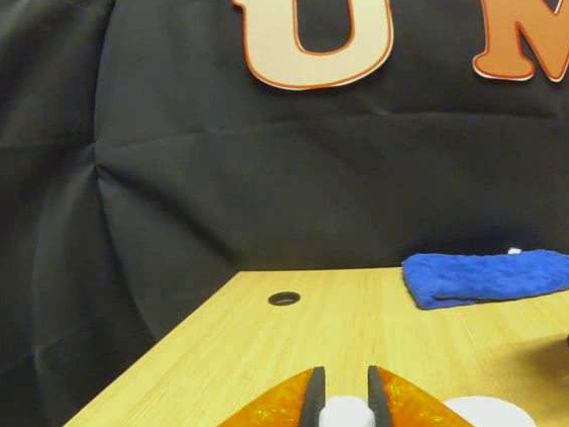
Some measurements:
the white teacup lid located at 347,422 further than 150 mm from cam
Return a boolean.
Answer:
False
the wooden table located at 398,334 further than 270 mm from cam
Return a boolean.
Answer:
True
point 157,96 further than 1000 mm from cam
Return a boolean.
Answer:
False
the blue cloth located at 489,278 further than 260 mm from cam
Return a boolean.
Answer:
True
point 222,142 further than 1000 mm from cam
Return a boolean.
Answer:
False
